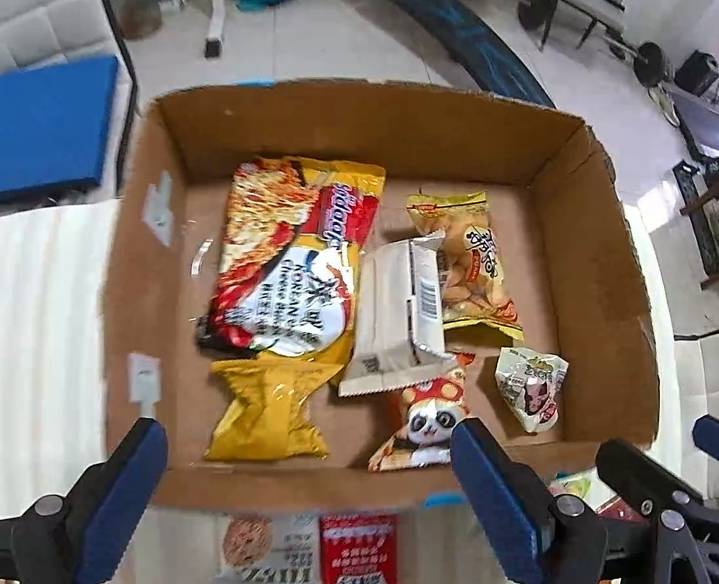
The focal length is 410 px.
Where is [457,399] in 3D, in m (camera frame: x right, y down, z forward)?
(0.064, 0.067, 0.245)

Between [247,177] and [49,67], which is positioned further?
[49,67]

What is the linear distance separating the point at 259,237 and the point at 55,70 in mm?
717

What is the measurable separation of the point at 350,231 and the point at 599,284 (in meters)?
0.197

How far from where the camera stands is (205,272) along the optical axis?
297mm

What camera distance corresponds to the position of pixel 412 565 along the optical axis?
25.9cm

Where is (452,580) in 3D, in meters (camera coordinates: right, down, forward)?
(0.084, 0.228, 0.258)

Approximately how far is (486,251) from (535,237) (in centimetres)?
9.7

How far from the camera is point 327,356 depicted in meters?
0.274

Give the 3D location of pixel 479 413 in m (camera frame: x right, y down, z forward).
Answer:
(0.095, 0.092, 0.294)

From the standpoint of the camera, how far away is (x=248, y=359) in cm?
25.9

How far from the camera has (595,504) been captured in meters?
0.292

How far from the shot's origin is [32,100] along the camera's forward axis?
0.522 metres

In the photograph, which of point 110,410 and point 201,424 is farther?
point 201,424

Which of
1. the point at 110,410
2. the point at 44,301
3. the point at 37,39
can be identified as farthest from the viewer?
the point at 37,39

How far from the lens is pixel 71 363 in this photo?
0.875 feet

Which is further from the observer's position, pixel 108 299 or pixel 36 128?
pixel 36 128

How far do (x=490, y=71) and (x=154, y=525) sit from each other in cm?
152.6

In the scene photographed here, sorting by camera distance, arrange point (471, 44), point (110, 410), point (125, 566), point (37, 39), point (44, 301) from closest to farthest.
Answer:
1. point (110, 410)
2. point (125, 566)
3. point (44, 301)
4. point (37, 39)
5. point (471, 44)

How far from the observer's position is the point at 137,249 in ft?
0.715

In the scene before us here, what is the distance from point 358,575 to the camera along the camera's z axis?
24.6cm

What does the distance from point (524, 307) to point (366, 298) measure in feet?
0.493

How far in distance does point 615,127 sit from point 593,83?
0.288 m
